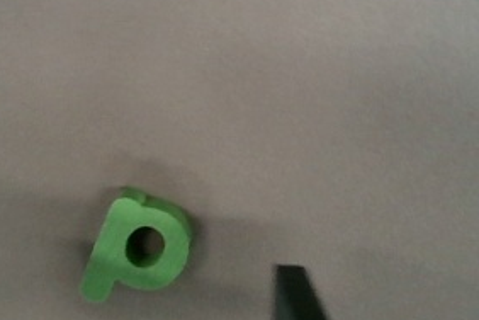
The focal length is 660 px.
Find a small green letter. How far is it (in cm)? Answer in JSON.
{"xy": [141, 218], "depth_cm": 17.3}
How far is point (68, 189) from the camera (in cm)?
18.1
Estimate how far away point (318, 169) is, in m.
0.174
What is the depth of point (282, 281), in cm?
14.5
